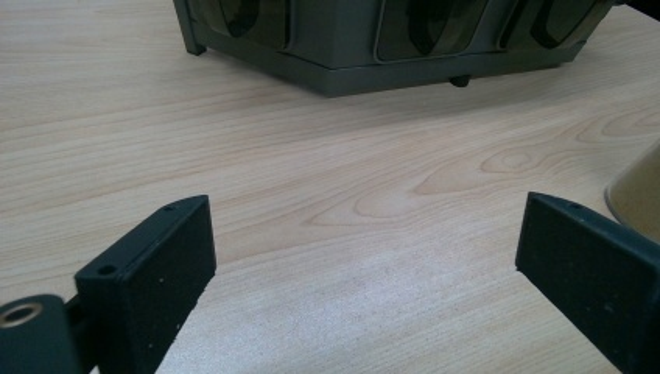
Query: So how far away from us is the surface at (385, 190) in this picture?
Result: about 19.4 cm
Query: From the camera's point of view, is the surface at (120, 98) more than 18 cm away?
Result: yes
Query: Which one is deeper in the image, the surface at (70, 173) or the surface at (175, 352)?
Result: the surface at (70, 173)
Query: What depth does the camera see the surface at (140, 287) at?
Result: about 6.2 cm
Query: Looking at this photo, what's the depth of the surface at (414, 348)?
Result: about 14.0 cm
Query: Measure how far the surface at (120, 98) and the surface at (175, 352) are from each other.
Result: about 17.7 cm
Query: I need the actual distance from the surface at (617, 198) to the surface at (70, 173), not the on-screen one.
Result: about 30.8 cm
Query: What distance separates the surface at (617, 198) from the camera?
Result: about 19.5 cm
